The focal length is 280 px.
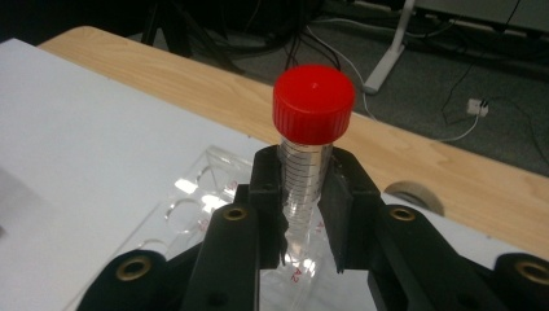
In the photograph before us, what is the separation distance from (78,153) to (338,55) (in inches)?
56.80

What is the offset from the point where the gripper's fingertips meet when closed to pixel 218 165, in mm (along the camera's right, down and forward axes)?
(-39, -1, 40)

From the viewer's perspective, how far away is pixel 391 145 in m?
0.279

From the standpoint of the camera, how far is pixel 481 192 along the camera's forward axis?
0.243 meters

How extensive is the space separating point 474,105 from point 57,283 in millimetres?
1453

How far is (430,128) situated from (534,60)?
82.8 cm

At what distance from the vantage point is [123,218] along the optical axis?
0.700ft

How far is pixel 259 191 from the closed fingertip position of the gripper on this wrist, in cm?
4.3

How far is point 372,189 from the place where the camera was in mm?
71

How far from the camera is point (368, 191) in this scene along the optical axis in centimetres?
7.0

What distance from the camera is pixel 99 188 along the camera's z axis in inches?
9.11

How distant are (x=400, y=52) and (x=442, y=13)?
1.477ft

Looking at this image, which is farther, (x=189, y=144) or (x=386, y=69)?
(x=386, y=69)

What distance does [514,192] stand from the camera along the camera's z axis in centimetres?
24.2

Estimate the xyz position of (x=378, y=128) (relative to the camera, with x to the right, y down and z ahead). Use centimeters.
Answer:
(11.0, -2.7, 29.4)

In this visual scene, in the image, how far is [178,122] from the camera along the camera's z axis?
28.0cm

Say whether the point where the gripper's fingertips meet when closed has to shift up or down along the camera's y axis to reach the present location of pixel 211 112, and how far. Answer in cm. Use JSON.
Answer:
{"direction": "up", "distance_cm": 5.5}

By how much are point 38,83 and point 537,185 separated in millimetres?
527

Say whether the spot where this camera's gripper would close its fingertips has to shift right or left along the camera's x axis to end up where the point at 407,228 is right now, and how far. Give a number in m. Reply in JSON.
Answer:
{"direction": "right", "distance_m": 0.021}

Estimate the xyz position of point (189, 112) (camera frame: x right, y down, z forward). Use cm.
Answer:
(-8.6, -4.4, 28.9)

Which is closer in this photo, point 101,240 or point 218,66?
point 101,240

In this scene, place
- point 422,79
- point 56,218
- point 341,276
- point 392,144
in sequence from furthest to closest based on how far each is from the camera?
point 422,79
point 392,144
point 56,218
point 341,276

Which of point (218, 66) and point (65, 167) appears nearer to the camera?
point (65, 167)

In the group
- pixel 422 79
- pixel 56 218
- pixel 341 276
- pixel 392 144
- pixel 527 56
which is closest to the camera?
pixel 341 276

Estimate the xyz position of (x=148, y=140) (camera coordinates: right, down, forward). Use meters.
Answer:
(-0.118, -0.014, 0.265)

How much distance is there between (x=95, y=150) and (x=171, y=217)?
0.172 meters

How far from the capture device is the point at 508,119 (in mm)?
1153
